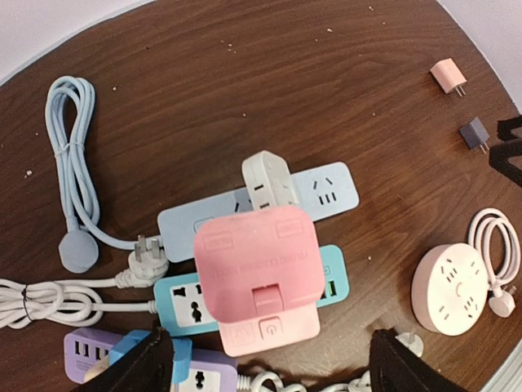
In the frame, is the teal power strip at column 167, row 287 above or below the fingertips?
In the frame, the teal power strip at column 167, row 287 is above the fingertips.

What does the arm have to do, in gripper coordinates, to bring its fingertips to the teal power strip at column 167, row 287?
Move 3.2 in left, 2.2 in down and 3.6 in forward.

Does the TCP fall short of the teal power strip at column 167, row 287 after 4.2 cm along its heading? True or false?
True

